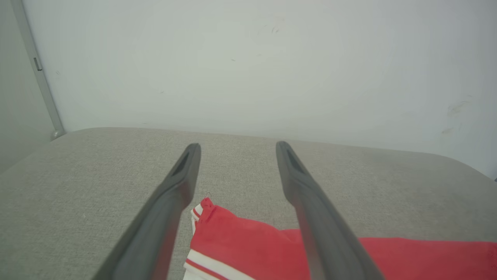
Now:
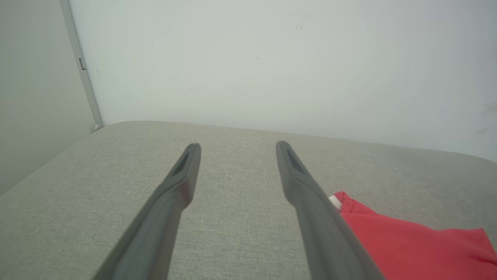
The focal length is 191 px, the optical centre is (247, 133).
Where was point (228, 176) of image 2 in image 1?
[201, 190]
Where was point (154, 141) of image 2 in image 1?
[118, 152]
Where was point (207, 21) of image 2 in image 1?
[178, 20]
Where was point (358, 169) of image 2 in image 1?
[336, 175]
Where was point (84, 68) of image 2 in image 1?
[41, 69]
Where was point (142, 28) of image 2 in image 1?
[106, 25]
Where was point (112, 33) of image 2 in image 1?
[72, 31]
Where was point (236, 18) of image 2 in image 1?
[210, 18]
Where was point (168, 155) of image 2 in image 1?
[133, 168]
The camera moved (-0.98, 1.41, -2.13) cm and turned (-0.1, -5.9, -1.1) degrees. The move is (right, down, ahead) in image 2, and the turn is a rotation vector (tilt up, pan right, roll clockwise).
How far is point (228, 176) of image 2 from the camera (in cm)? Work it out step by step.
In image 1: (201, 190)
Lens distortion: small
Without the rotation = (201, 190) rotated by (0.1, 5.9, 1.1) degrees = (220, 188)
Parallax in y = 188 - 176 = 12 px
Pixels from centre = 188 - 133 = 55 px
Depth = (focal length * move down - pixels from centre * move ahead) / parallax = (191 * 1.41 - 55 * (-2.13)) / 12 = (269.31 - (-117.15)) / 12 = 386.46 / 12 = 32.2 cm
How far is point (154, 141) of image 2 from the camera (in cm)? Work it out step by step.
In image 1: (118, 152)
Lens distortion: small
Without the rotation = (118, 152) rotated by (0.1, 5.9, 1.1) degrees = (145, 148)
Parallax in x = 145 - 154 = -9 px, too small to triangulate
Depth ~ 40.6 cm
